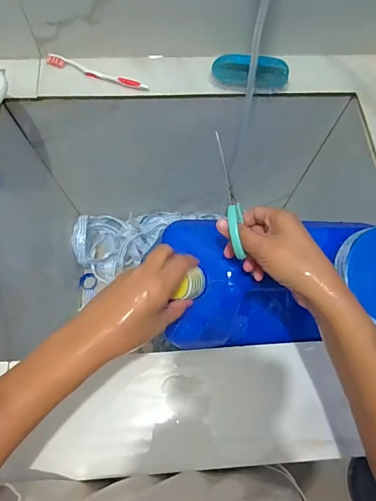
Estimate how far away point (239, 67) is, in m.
0.576
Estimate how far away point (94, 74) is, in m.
0.596
